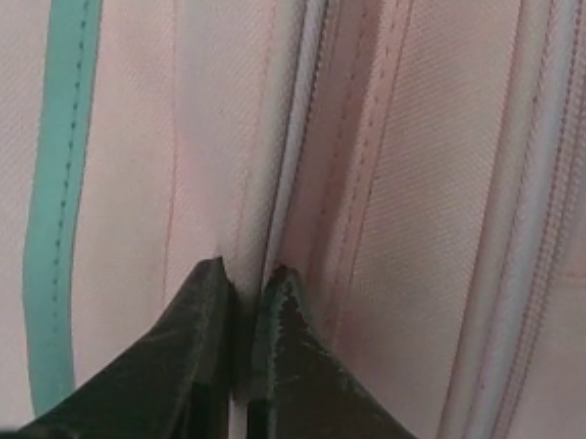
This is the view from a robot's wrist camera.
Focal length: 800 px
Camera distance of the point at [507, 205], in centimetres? It's about 14.6 cm away.
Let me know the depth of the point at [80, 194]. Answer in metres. The camera is 0.162 m from the point at [80, 194].
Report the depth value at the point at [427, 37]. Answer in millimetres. Roughly 137 mm.
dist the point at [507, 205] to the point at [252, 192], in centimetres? Estimated: 4.7 cm.
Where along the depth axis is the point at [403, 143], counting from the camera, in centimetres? Close to 14.2 cm.
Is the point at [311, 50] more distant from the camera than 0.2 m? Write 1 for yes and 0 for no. 0
